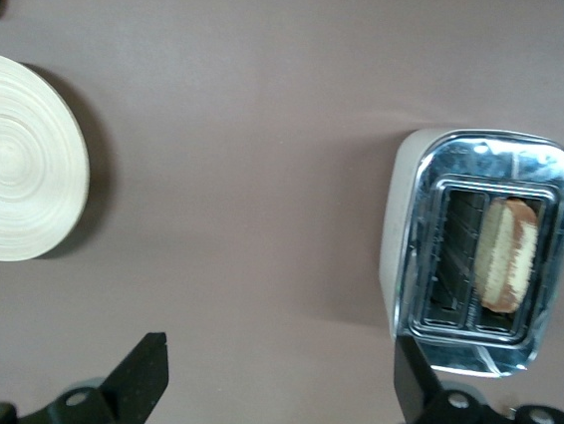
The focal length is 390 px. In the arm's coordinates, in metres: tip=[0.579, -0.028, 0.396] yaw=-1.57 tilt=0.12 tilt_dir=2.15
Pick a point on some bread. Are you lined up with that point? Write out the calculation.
Bread: at (505, 250)
Where the gripper would land: (328, 194)
Error right in the image ≈ 0.164 m
Error up in the image ≈ -0.016 m
Image right, in the arm's axes = (cos(yaw), sin(yaw)) = (cos(-1.57), sin(-1.57)) = (0.001, -1.000)
Image up, in the arm's axes = (-sin(yaw), cos(yaw)) = (1.000, 0.001)
Move = error right · image right + error up · image up = 0.164 · (0.001, -1.000) + (-0.016) · (1.000, 0.001) = (-0.016, -0.164) m
Target = tip + move = (0.579, -0.028) + (-0.016, -0.164) = (0.563, -0.192) m
Length of the move = √((-0.016)² + (-0.164)²) = 0.165 m
Lined up (within 0.02 m)? 0.165 ≥ 0.02, so no
